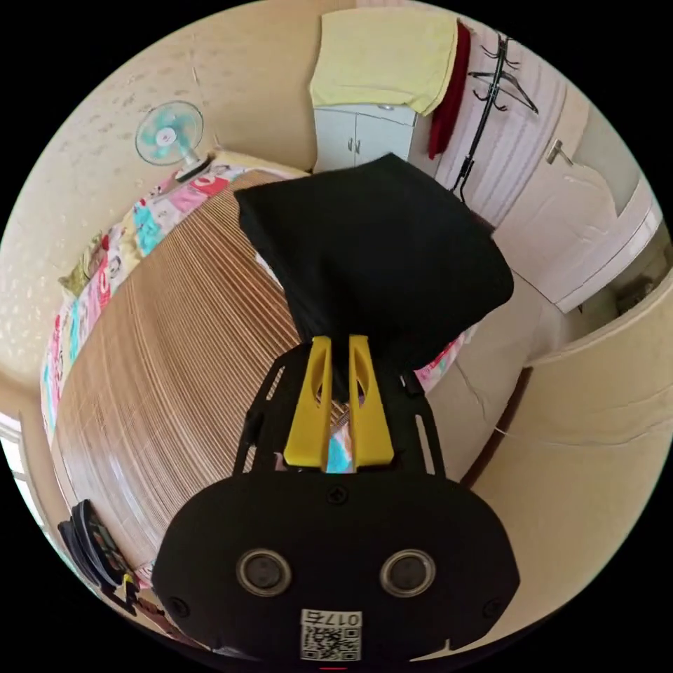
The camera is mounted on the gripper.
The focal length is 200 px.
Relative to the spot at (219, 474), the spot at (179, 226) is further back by 18 centimetres.
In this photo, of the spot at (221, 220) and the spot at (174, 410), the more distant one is the spot at (221, 220).
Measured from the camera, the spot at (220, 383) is 30 centimetres away.
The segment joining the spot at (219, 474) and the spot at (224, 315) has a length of 29 centimetres.
